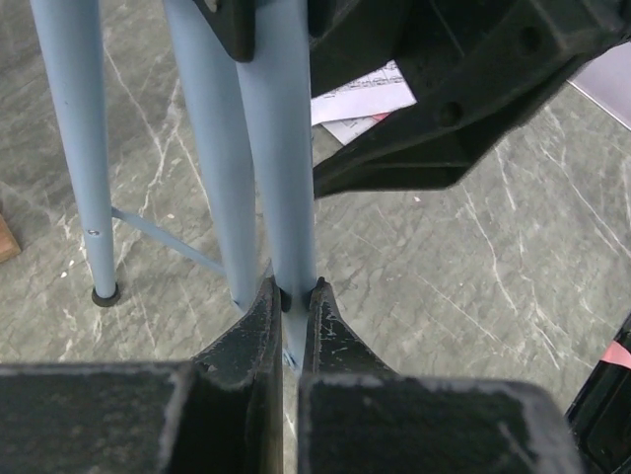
Seen from the camera, pixel column 244, row 38 lies at a depth of 8.7 centimeters.
Between pixel column 394, row 267 and pixel column 175, row 353, the lens is nearest to pixel column 175, row 353.
Along the viewing axis, pixel column 395, row 315 lies beyond pixel column 441, row 110 by 21.1 centimeters.
The straight-line distance between pixel column 191, row 268 and pixel column 395, row 315 is 17.4 centimeters.
Pixel column 191, row 268 has a depth from the camera of 35.1 centimeters.
The distance from the camera to pixel column 546, row 94 is 13.3 centimeters.
The direct distance between pixel column 394, row 267 and pixel column 244, row 38 works out to 30.6 centimeters.
